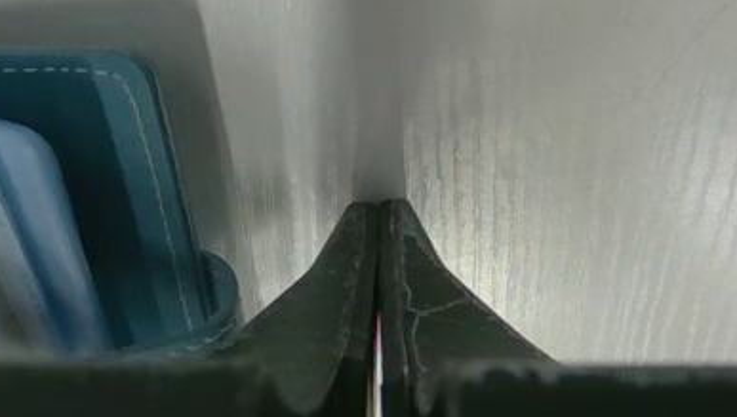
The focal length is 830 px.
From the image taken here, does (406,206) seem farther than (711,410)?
Yes

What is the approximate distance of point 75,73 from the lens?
11.6cm

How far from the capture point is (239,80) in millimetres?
131

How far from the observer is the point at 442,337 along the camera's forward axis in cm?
8.6

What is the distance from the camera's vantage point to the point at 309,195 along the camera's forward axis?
0.148 meters

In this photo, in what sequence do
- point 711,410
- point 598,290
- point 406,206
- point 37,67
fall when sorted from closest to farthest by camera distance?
point 711,410 → point 37,67 → point 406,206 → point 598,290

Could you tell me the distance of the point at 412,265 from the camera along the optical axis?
0.109 meters

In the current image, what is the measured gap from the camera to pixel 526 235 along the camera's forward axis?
156 millimetres

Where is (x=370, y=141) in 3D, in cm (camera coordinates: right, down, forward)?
(0.0, -1.2, 14.0)

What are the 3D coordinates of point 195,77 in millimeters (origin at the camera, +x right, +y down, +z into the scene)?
(-27, -21, 130)

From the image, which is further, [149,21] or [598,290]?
[598,290]

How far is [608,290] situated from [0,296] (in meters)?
0.112

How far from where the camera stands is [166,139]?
0.127 m

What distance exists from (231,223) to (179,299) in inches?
0.72

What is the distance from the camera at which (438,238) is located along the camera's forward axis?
0.156m

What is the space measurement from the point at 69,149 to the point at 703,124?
0.104 meters

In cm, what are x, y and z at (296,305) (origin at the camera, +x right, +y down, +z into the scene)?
(-0.8, 1.1, 9.6)

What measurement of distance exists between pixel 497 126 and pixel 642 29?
28 millimetres

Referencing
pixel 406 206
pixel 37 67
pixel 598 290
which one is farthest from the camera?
pixel 598 290

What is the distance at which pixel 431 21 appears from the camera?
0.124 m

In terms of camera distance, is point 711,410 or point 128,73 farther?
point 128,73

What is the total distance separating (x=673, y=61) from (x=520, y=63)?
2.5cm

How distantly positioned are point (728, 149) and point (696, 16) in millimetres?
30
